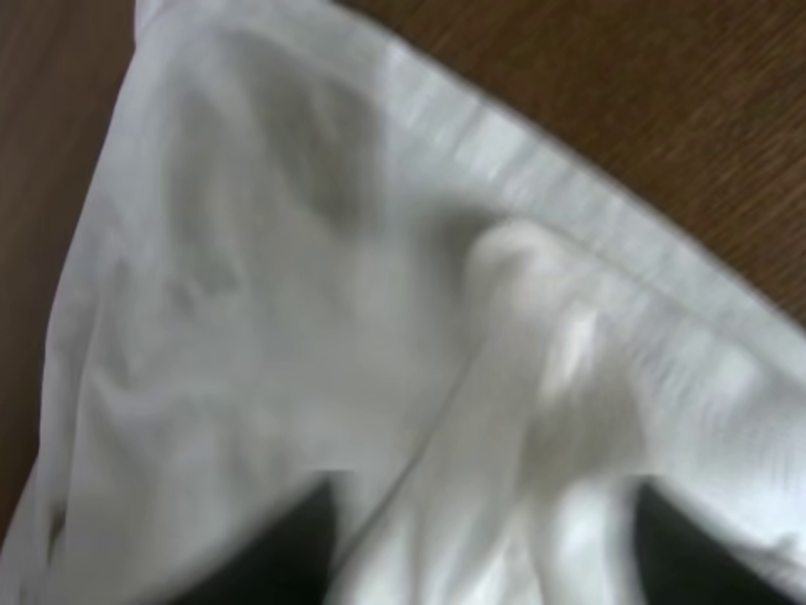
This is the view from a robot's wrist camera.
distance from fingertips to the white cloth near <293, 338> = 0.127 metres
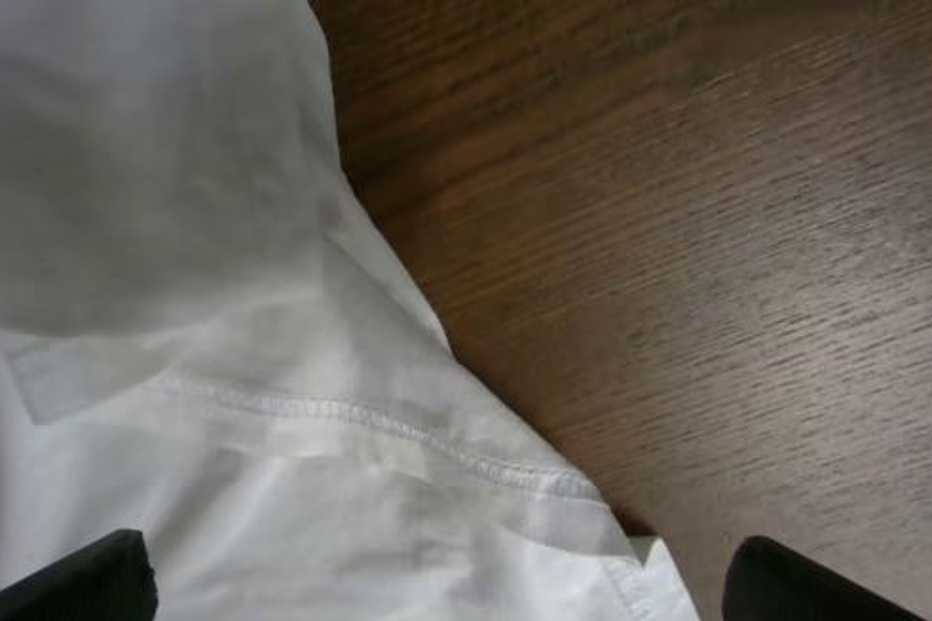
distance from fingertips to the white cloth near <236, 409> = 0.096 metres
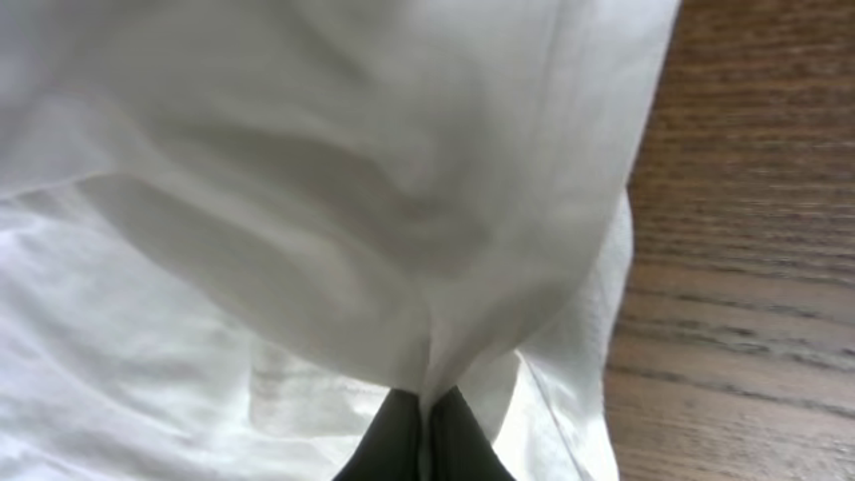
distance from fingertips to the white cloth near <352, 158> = 0.062 metres
